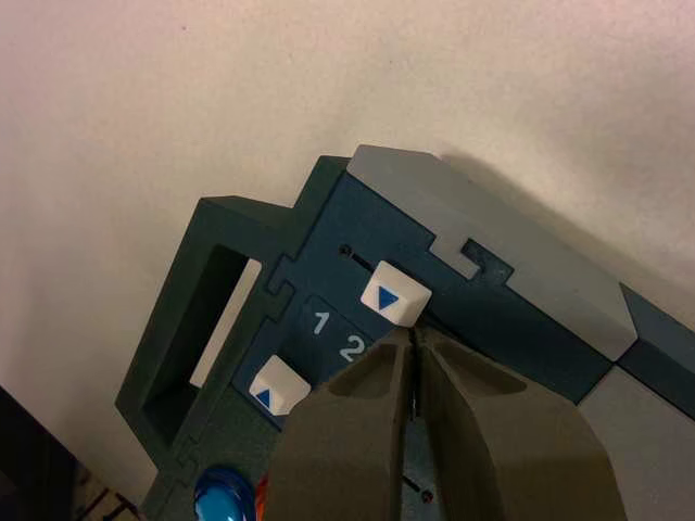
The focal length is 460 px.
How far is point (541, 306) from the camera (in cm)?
13.3
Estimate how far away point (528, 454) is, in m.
0.070
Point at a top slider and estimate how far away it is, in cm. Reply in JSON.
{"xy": [395, 292], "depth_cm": 13.6}
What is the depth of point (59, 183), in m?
0.337
